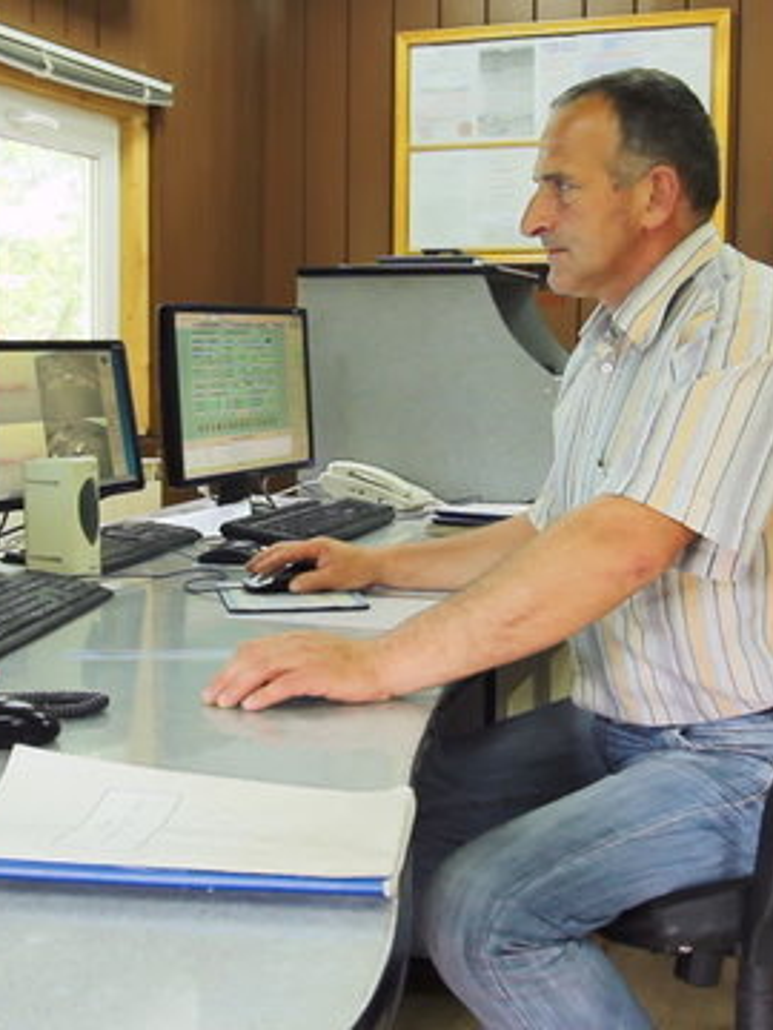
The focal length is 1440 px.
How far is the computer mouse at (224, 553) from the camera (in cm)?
208.4
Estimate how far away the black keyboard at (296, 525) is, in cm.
238.3
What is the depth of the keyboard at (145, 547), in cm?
219.1
